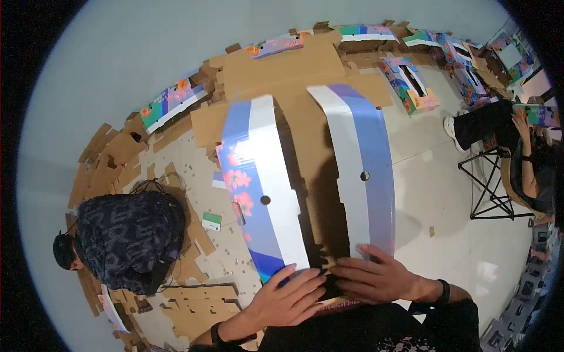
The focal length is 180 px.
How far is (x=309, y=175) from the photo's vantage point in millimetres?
331

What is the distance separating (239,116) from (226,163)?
0.082 metres

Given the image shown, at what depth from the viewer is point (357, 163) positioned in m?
0.244

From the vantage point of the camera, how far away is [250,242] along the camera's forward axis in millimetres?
270

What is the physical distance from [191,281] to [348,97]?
1.135 m

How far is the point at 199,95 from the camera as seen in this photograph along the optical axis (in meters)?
0.823

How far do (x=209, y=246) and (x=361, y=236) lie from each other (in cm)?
85.2

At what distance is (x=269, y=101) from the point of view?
27.6 cm

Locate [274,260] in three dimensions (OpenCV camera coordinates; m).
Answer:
(-0.029, 0.123, 0.280)

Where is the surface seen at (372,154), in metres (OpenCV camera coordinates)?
(0.116, -0.047, 0.241)

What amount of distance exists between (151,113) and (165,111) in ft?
0.400

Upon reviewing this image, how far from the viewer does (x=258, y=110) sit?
0.261 metres

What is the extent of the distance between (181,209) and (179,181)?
174 millimetres

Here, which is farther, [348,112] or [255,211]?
[255,211]

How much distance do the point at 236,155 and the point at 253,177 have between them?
0.038 m

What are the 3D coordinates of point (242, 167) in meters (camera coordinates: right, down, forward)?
(-0.068, -0.025, 0.242)

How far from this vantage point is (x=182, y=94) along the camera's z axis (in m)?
0.768

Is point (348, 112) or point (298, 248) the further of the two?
point (298, 248)

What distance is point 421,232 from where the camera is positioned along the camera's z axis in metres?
0.747

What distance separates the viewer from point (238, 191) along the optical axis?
24.9 cm
